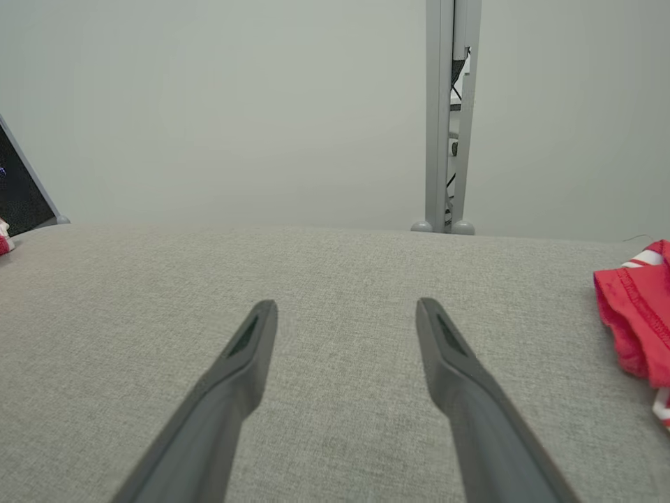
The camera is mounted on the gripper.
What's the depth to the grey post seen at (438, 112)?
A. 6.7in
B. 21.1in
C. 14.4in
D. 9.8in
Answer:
B. 21.1in
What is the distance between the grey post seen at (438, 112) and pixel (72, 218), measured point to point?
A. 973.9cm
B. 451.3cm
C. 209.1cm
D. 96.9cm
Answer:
D. 96.9cm
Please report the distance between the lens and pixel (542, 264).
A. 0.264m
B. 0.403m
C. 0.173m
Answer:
A. 0.264m
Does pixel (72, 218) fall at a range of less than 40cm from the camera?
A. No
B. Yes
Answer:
A. No
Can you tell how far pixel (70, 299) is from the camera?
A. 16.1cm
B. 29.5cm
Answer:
B. 29.5cm
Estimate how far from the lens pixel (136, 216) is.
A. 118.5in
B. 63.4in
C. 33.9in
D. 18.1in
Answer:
C. 33.9in
